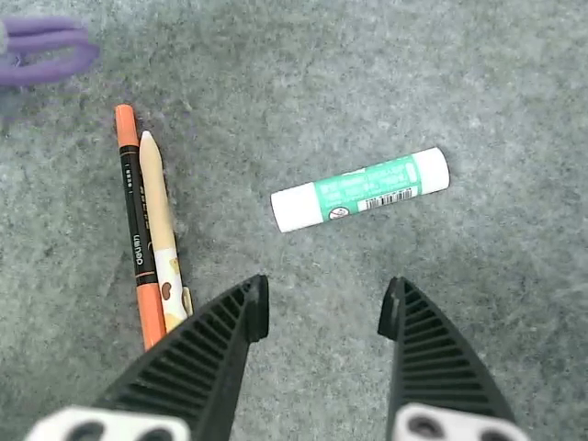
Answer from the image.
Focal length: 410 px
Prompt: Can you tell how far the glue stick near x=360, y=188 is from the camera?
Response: The camera is separated from the glue stick near x=360, y=188 by 0.192 meters.

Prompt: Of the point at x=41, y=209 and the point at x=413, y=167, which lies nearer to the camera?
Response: Checking the point at x=41, y=209 against the point at x=413, y=167, the one with less depth is the point at x=413, y=167.

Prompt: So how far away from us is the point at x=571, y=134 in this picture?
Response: In this image, the depth of the point at x=571, y=134 is roughly 0.205 meters.

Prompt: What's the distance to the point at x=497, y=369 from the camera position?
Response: The depth at the point at x=497, y=369 is 0.185 meters.

